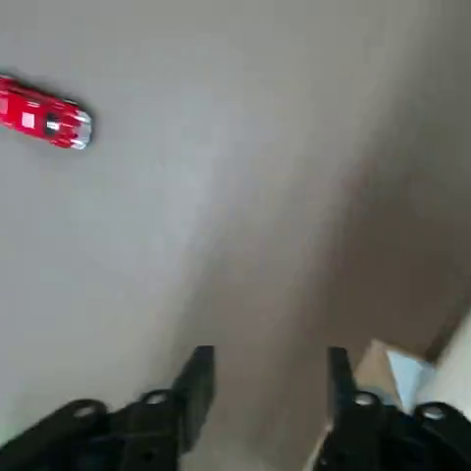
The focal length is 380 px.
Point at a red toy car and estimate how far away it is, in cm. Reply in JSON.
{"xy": [49, 118], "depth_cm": 36.5}
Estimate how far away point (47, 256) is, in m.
0.444
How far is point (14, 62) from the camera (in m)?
0.379
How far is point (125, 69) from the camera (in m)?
0.373
